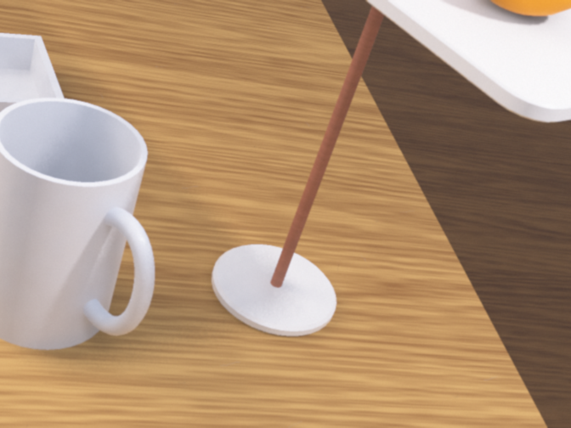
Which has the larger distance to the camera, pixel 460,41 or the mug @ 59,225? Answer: mug @ 59,225
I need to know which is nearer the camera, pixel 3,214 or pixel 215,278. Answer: pixel 3,214
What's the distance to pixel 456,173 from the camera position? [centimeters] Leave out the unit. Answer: 229.9
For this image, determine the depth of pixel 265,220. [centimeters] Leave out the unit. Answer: 68.9
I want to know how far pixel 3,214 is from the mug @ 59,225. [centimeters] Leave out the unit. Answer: 3.0
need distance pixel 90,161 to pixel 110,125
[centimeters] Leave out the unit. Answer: 2.9
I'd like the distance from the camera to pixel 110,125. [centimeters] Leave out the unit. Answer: 53.2
